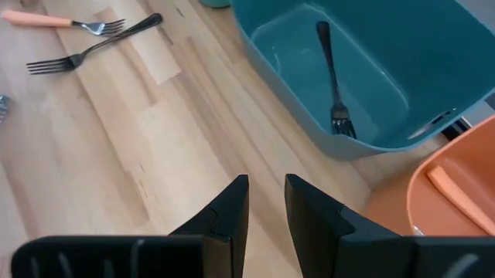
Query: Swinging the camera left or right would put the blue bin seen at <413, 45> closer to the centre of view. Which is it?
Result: Right.
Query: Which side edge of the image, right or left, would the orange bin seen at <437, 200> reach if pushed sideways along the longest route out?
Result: Left.
